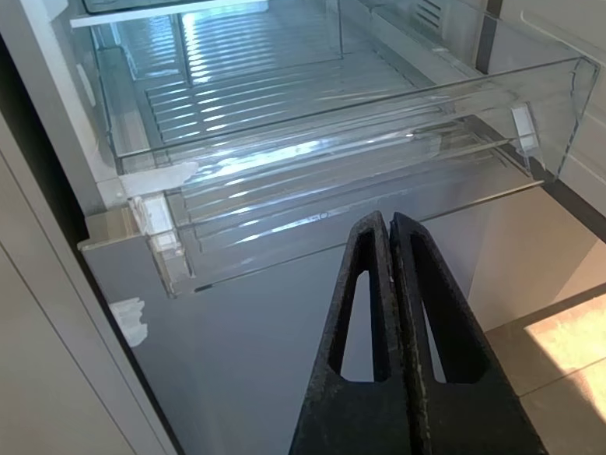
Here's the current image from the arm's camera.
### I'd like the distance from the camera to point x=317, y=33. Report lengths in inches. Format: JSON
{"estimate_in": 32.8}

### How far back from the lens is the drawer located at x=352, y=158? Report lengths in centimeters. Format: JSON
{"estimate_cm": 46.3}

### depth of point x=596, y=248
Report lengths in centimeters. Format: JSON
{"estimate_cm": 125.4}

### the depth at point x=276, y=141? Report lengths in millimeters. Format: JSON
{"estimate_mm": 415}

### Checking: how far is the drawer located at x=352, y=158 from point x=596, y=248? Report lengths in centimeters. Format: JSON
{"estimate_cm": 108.2}

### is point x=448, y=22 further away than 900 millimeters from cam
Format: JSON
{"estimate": false}

